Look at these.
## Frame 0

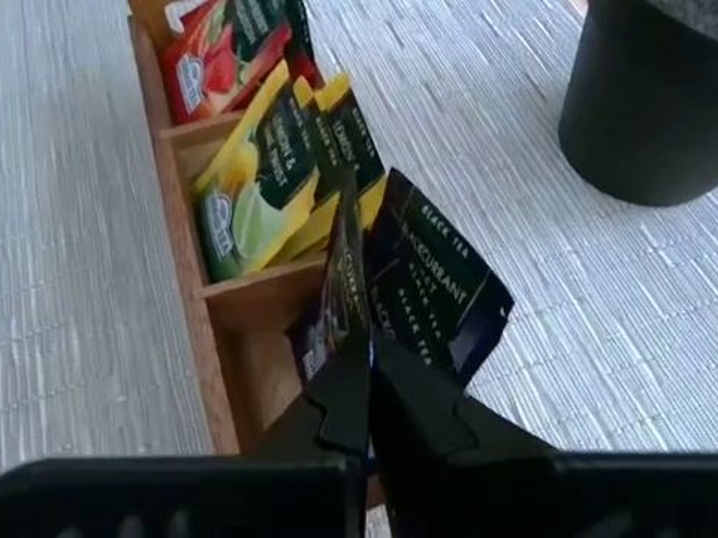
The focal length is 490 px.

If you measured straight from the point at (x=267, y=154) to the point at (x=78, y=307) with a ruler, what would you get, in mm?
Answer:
116 mm
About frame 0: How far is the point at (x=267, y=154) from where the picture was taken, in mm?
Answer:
182 mm
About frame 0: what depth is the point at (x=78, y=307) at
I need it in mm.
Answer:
212 mm
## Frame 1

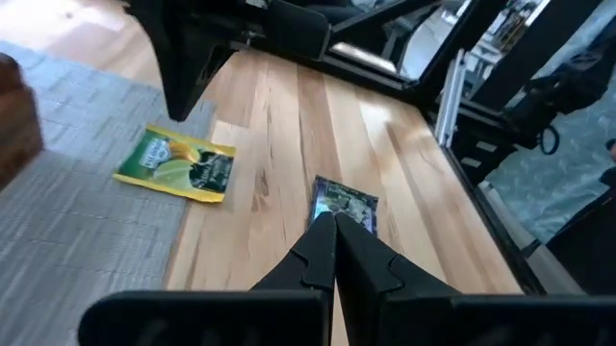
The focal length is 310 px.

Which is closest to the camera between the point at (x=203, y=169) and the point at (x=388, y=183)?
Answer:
The point at (x=203, y=169)
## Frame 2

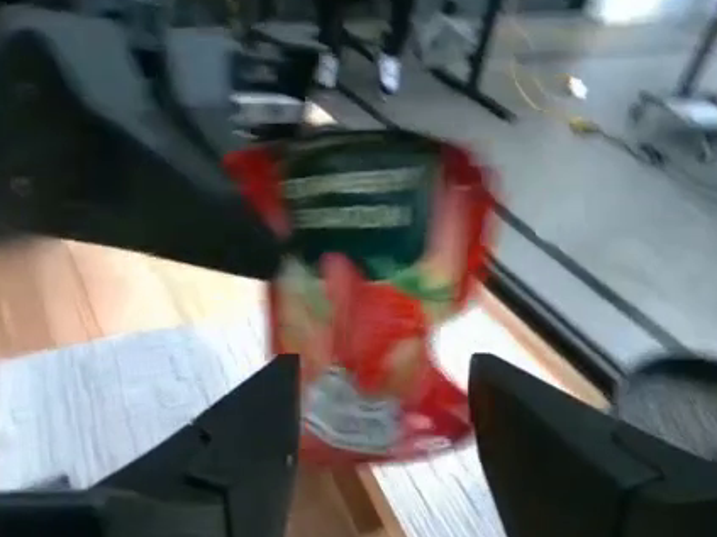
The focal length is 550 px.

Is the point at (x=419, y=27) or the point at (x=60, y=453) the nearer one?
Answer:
The point at (x=60, y=453)
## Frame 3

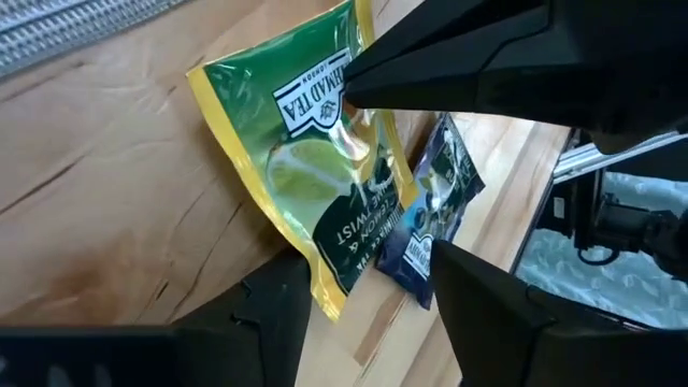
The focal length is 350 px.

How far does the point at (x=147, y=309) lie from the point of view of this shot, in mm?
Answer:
67 mm
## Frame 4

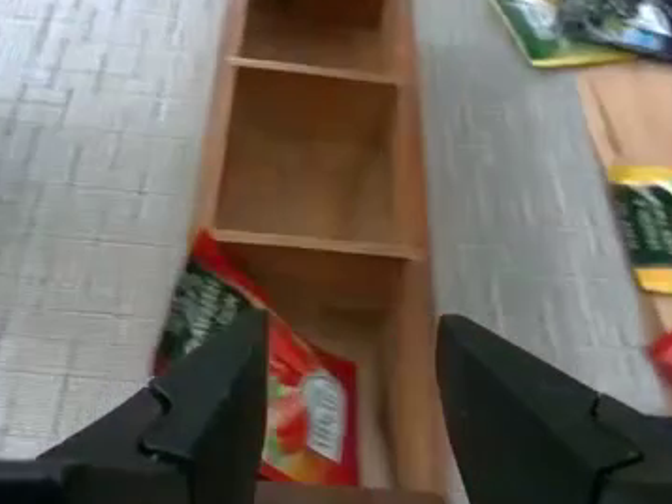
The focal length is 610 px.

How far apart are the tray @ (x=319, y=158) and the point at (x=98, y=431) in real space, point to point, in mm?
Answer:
211 mm
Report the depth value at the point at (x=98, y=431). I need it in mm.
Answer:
64 mm
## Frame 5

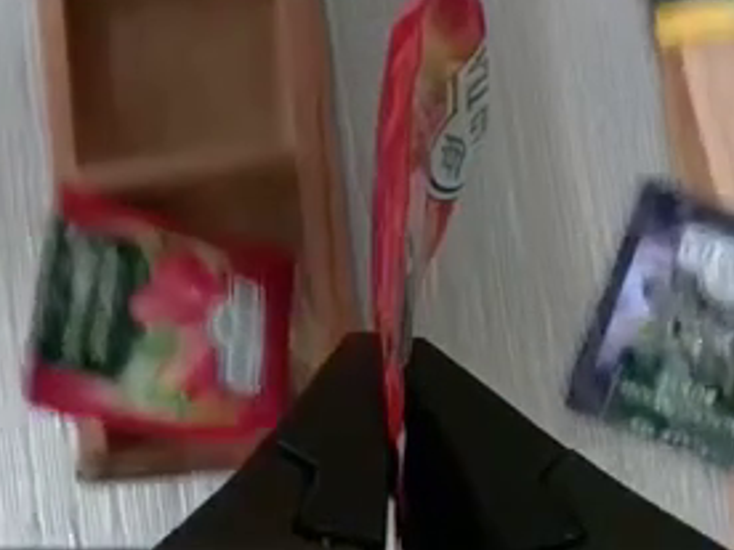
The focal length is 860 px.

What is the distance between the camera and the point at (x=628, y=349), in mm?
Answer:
272 mm
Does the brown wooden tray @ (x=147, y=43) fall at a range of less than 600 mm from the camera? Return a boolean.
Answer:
True
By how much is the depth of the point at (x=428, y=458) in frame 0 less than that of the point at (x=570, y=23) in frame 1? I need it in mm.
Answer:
1669 mm
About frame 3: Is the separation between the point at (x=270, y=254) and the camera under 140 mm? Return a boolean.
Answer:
True
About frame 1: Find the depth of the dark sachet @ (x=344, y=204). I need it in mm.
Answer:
289 mm
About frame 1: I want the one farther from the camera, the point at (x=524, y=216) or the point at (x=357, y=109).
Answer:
The point at (x=524, y=216)
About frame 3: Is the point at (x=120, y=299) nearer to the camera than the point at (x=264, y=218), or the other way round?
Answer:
The point at (x=120, y=299)
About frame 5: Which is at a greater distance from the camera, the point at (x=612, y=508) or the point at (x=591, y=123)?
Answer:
The point at (x=591, y=123)
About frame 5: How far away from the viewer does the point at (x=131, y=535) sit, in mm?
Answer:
289 mm
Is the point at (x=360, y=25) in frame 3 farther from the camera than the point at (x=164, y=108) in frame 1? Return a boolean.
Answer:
False
